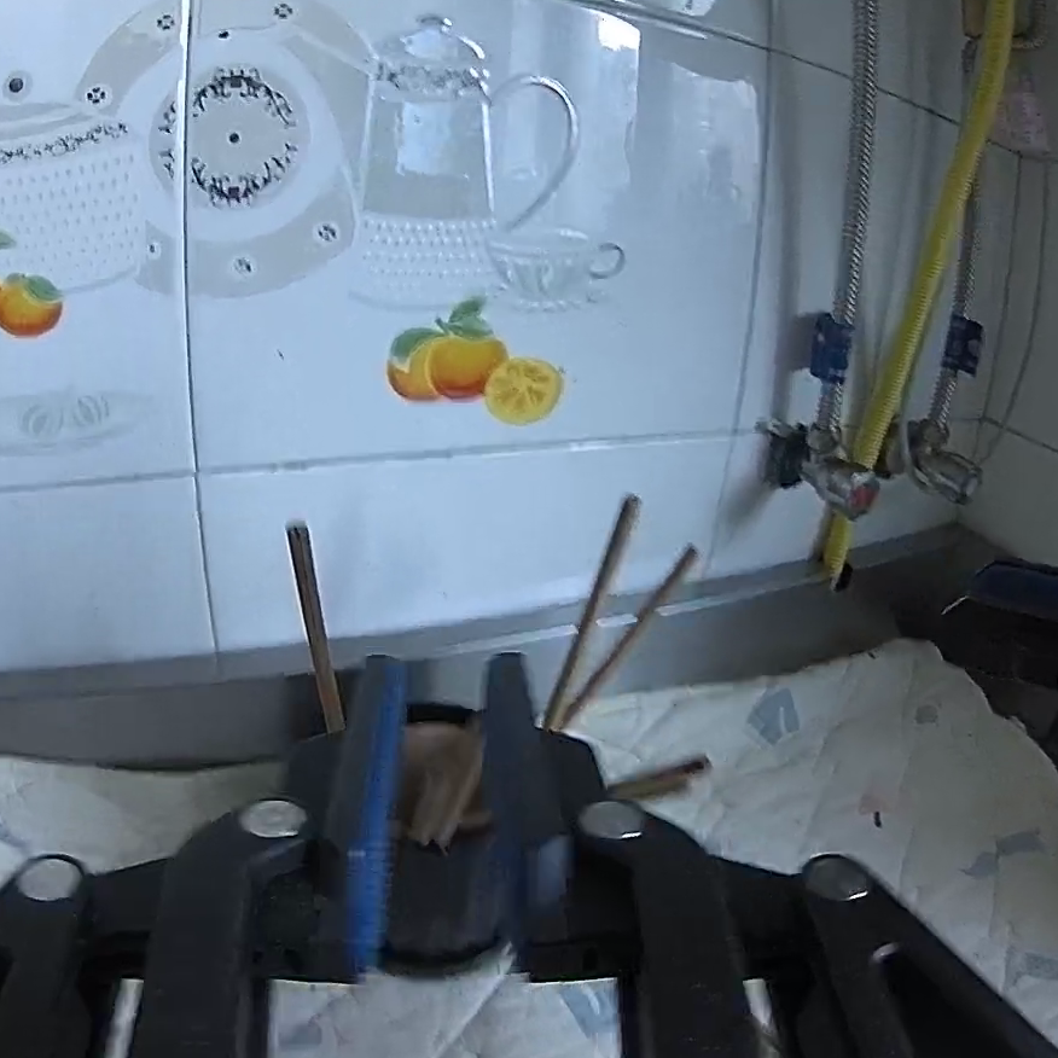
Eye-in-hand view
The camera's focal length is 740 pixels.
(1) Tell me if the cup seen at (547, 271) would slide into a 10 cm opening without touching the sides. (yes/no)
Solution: Yes.
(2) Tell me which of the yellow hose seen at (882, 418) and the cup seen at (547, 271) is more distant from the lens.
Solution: The yellow hose, I'd say.
